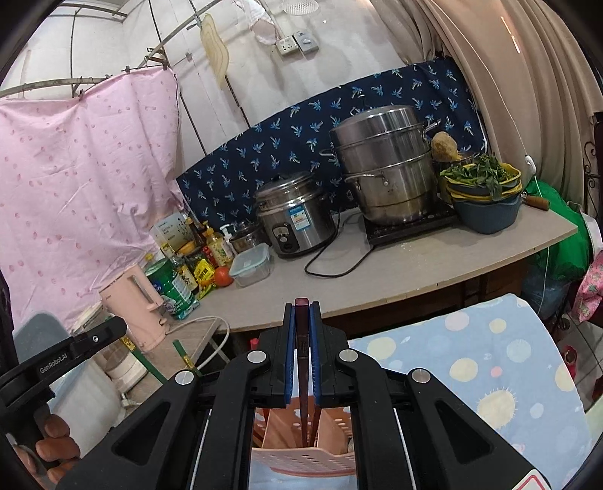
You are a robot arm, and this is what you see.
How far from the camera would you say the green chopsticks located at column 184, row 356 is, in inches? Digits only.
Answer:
8.8
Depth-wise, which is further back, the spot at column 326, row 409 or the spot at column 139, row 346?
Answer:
spot at column 139, row 346
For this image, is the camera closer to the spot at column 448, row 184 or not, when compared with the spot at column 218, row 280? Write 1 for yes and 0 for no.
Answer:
1
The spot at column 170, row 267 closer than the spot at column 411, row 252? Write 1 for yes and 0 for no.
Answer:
0
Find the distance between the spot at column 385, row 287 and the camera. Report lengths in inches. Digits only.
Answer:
19.3
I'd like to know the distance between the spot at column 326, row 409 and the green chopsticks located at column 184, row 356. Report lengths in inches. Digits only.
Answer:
6.8
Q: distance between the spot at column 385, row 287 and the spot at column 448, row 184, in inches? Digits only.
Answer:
13.1
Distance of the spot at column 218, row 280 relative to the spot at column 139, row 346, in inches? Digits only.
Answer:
15.4
